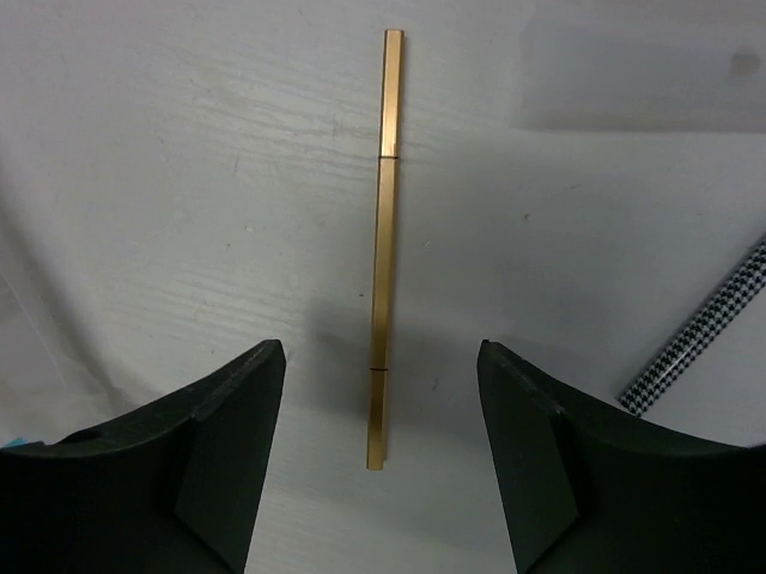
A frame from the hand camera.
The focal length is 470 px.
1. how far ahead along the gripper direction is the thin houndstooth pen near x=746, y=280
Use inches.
0.9 in
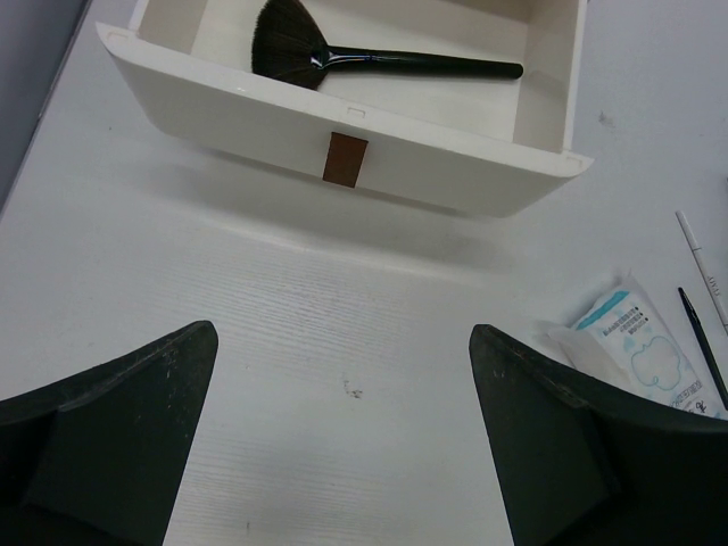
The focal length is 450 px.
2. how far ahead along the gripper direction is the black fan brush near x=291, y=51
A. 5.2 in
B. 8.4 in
B. 8.4 in
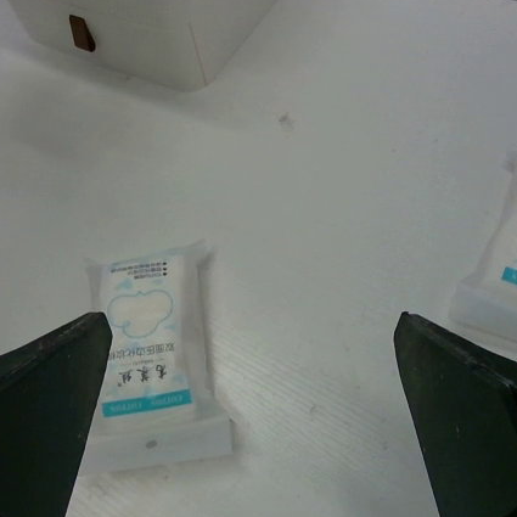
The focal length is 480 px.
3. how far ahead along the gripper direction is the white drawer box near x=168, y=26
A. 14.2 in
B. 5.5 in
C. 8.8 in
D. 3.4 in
A. 14.2 in
